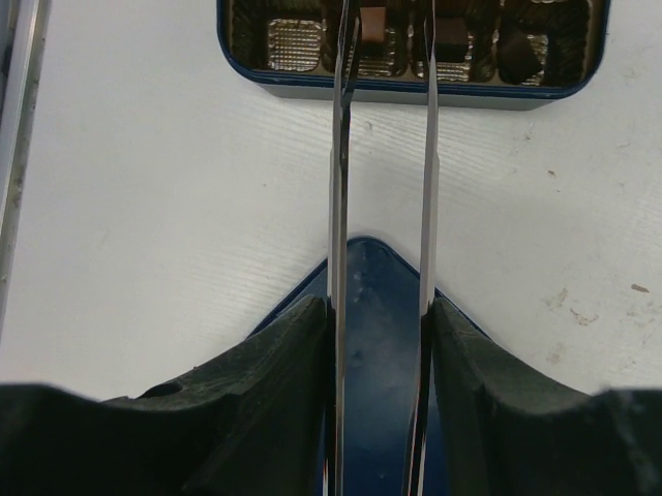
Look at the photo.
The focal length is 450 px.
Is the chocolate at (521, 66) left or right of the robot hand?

right

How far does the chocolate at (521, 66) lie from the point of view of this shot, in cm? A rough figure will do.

23 cm

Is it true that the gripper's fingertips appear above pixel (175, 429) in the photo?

yes

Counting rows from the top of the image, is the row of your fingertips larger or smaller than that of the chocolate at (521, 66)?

larger

